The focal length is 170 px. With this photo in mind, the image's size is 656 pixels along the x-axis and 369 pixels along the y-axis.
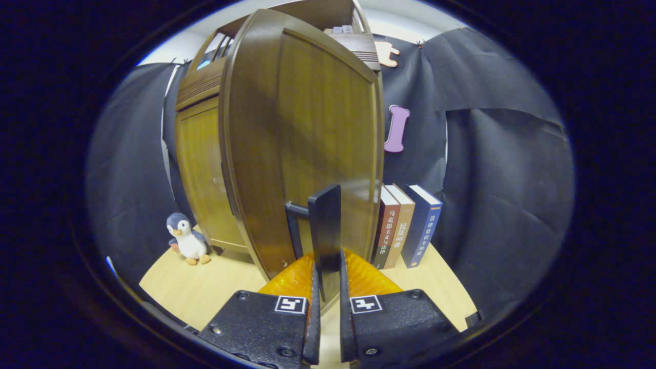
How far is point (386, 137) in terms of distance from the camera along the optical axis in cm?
80.3

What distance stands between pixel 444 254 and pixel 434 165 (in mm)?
648

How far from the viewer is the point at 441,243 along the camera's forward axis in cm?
83.4

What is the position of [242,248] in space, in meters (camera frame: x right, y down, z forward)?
(-0.276, 0.216, 0.438)

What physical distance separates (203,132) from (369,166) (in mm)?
410

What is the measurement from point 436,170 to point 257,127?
1050mm

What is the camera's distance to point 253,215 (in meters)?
0.111

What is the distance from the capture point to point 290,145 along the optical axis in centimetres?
13.3

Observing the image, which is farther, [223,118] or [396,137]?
[396,137]

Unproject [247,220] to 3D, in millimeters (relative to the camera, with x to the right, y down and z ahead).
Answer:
(-58, 26, 105)

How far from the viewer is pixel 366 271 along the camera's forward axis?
0.327ft

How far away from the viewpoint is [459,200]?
27.35 inches

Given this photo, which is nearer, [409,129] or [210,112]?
[210,112]

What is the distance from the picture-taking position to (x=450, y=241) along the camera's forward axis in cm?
74.1

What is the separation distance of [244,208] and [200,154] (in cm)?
37.5

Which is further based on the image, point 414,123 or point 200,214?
point 414,123

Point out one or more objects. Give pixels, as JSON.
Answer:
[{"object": "penguin plush", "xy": [184, 241]}, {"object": "door panel", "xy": [307, 128]}]

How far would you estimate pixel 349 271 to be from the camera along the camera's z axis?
10.3 centimetres
